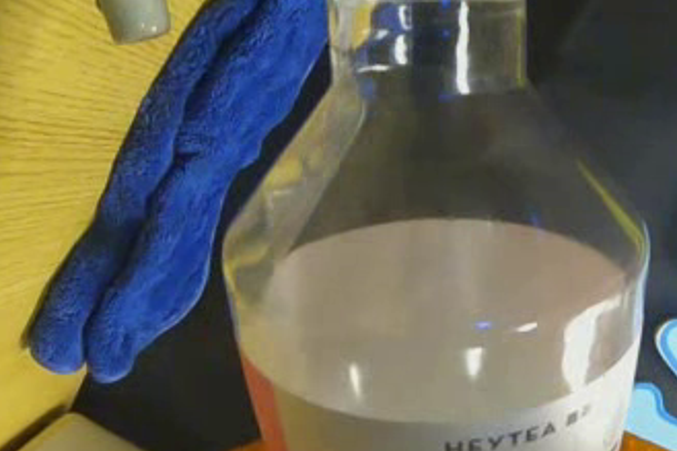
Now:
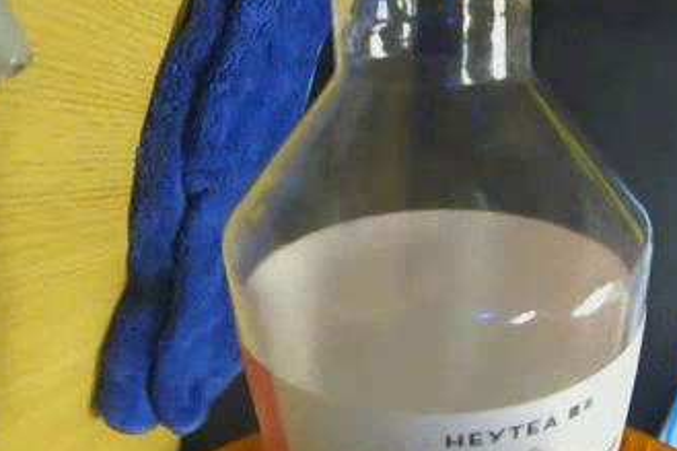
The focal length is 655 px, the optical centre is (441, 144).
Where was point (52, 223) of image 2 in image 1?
[52, 156]
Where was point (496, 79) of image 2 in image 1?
moved
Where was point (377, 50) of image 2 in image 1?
moved
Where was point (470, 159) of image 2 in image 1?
on the gripper
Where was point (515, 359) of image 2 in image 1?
moved
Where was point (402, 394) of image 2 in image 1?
moved
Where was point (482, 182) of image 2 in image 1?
on the gripper
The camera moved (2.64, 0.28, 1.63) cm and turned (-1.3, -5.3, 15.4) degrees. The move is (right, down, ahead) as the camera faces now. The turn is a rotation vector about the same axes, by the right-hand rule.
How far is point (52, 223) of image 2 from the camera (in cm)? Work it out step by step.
Same point in image 1: (52, 156)
Lens distortion: too large to triangulate
Depth by eye ~ 22.0 cm
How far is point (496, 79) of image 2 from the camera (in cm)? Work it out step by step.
Same point in image 1: it moved, so can't triangulate
Depth by eye ~ 8.7 cm
